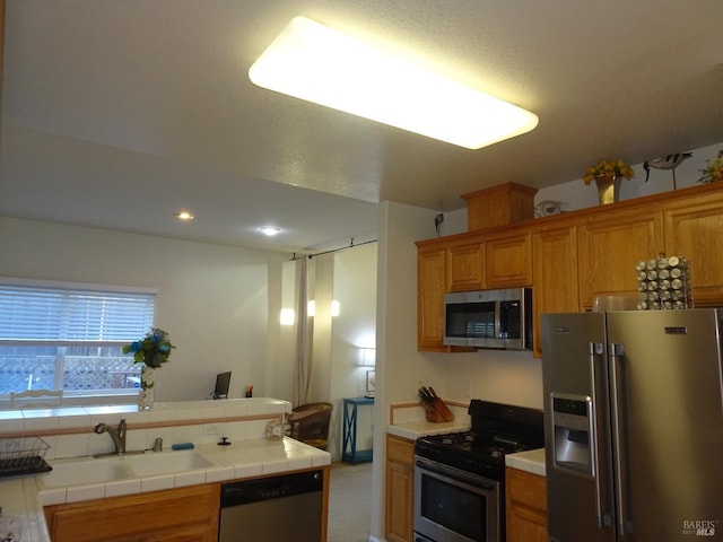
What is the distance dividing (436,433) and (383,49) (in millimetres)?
2555

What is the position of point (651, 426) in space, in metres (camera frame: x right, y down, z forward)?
(1.18, 0.63, 2.01)

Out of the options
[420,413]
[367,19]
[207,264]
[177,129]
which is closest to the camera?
[367,19]

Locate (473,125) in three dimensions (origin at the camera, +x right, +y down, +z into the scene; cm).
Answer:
(47, -60, 206)

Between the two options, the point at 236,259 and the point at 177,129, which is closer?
the point at 177,129

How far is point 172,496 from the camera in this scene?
2.25 meters

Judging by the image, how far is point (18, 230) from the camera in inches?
201

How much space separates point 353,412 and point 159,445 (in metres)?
3.73

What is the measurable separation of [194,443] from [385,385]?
55.1 inches

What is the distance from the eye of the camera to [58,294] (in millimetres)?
5312

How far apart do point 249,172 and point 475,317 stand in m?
1.76

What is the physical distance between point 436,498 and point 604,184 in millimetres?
2150

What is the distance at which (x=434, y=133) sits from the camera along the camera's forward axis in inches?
82.7

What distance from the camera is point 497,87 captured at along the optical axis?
2.07 m

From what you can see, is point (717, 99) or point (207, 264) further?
point (207, 264)

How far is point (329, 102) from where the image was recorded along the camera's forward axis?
1840 millimetres

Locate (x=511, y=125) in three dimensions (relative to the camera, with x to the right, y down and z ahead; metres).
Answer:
(0.63, -0.61, 2.07)

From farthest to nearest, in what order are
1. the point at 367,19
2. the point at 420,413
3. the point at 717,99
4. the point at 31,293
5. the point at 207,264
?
1. the point at 207,264
2. the point at 31,293
3. the point at 420,413
4. the point at 717,99
5. the point at 367,19

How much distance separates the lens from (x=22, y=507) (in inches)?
71.3

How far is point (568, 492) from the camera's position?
7.50 feet

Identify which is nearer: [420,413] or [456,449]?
[456,449]

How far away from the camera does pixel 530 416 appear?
3178mm

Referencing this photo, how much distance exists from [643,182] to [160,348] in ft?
9.62
